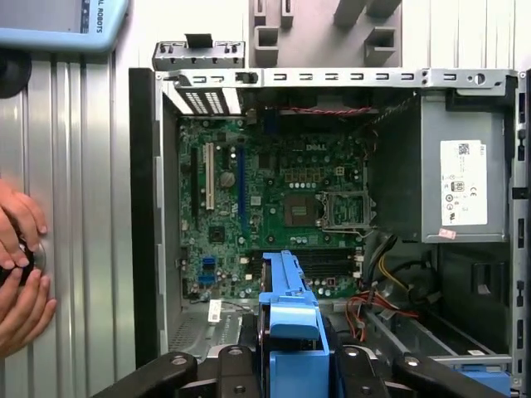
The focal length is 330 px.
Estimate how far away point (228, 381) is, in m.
0.09
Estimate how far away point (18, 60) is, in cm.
43.3
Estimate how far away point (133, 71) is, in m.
0.27
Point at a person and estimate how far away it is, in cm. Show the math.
Location: (24, 303)
Edge pixels: (28, 196), (28, 343)
Apparent size = 343 − 196 = 147 px
Real size ≈ 19.6 cm
Depth = focal length × real size / apparent size = 330 × 19.6 / 147 = 44.0 cm
